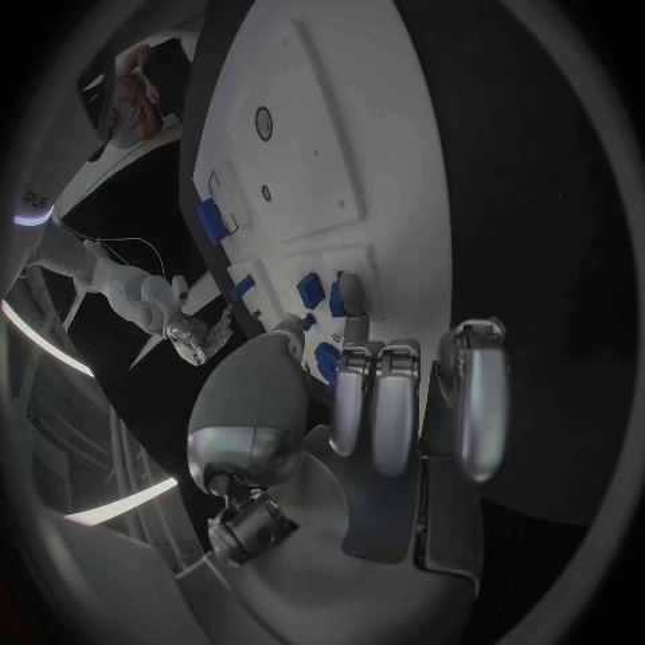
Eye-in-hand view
From the lens, the spot at pixel x=298, y=217 is about 13.5 cm away.
A string stretched from the spot at pixel x=298, y=217 to the spot at pixel x=395, y=272 would measure 8.2 cm.
The distance from the camera to the spot at pixel x=289, y=143 is 10.0 cm.
Relative to the camera, the spot at pixel x=438, y=149 sits at a depth of 6.1 cm.
The depth at the spot at pixel x=395, y=272 is 11.6 cm.
Between the spot at pixel x=265, y=202 and the spot at pixel x=346, y=171, the nearer to the camera turns out to be the spot at pixel x=346, y=171.
